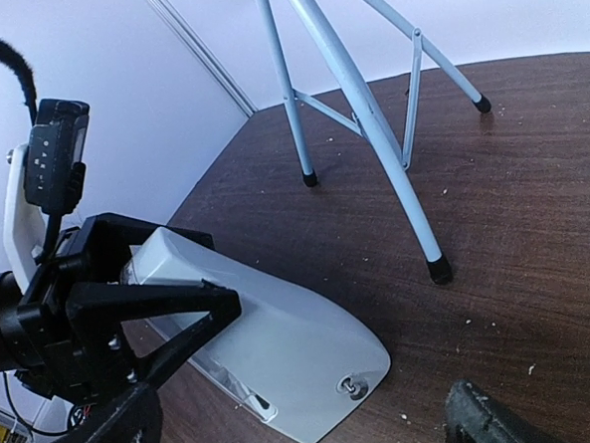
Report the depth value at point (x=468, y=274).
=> about 26.6 centimeters
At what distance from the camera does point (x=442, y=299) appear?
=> about 26.6 centimeters
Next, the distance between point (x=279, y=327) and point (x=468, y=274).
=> about 17.6 centimeters
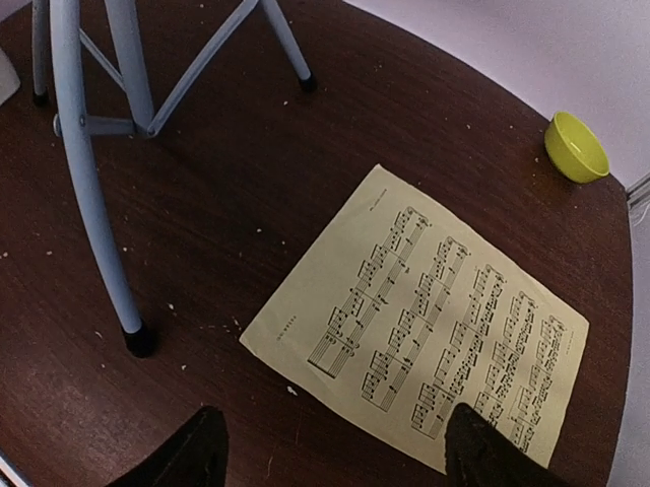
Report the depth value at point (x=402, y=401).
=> about 23.5 centimeters
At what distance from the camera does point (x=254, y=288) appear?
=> about 24.8 centimeters
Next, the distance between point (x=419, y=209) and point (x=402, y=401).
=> about 17.0 centimeters
